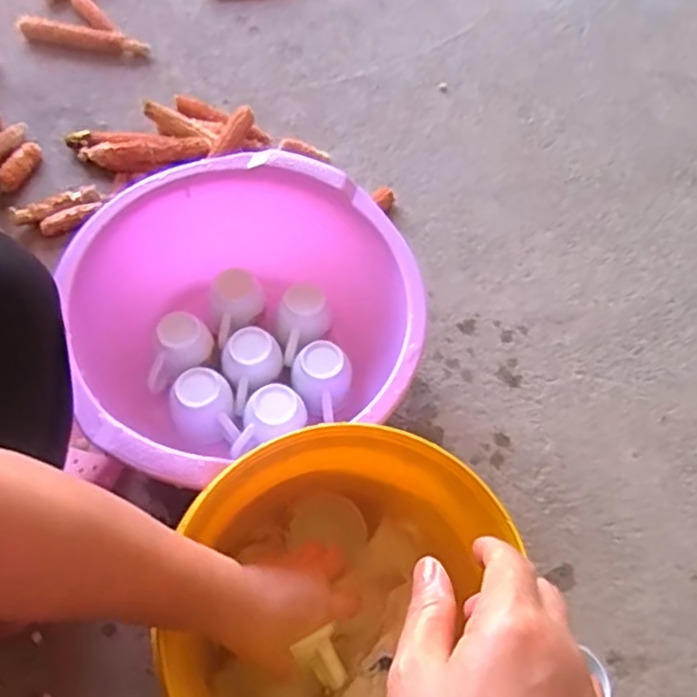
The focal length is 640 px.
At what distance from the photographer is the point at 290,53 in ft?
3.539

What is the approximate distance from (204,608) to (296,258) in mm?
445

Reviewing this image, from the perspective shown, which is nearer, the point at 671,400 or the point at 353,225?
the point at 353,225

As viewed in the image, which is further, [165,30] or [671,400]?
[165,30]

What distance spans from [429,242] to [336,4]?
0.536 m

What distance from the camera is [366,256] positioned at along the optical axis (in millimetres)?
745

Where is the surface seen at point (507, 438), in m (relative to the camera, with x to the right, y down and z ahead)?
(0.193, 0.108, 0.779)

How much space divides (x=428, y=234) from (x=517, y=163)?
20.4 cm

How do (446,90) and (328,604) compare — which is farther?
(446,90)

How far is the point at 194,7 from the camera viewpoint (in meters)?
1.090

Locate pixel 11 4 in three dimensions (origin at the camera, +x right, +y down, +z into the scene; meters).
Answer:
(-0.556, -0.568, 1.062)

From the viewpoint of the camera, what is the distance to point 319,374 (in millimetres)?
722

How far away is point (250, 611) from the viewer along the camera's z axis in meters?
0.428

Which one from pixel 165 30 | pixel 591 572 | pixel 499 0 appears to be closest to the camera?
pixel 591 572

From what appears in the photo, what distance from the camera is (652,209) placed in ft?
3.173

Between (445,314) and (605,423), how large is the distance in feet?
0.797

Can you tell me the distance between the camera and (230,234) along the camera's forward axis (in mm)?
737

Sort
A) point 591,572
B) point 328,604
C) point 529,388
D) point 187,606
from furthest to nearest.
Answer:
point 529,388 > point 591,572 > point 328,604 > point 187,606

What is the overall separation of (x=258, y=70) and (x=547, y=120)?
0.478 meters

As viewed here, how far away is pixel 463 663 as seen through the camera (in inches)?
8.52

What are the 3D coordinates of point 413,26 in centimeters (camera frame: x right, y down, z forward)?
(11.3, -56.3, 112.5)

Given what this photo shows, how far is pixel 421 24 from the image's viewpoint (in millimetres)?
1126

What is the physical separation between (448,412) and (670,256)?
423 millimetres
